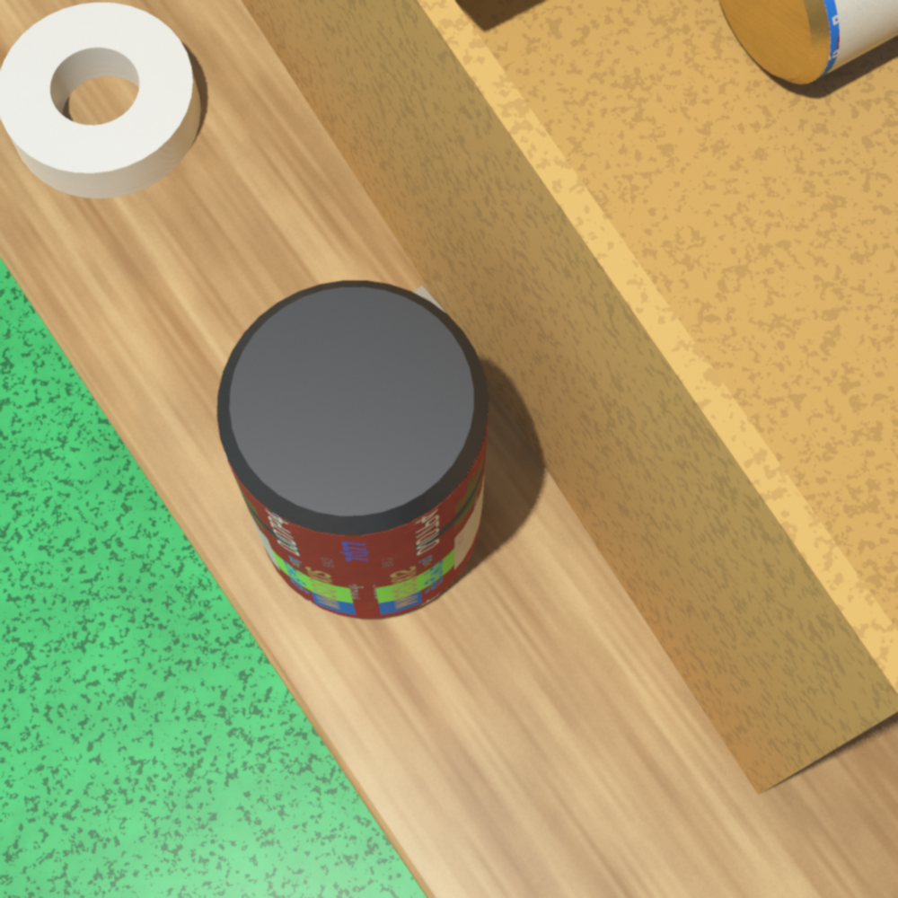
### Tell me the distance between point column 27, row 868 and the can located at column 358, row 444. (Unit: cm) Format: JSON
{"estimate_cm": 92.8}

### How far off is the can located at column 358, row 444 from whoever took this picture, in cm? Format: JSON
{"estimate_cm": 41.8}

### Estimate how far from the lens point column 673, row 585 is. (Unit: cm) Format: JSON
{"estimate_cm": 45.9}

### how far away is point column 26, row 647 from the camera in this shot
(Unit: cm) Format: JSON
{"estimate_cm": 128.5}

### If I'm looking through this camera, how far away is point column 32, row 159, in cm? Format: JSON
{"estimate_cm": 55.0}

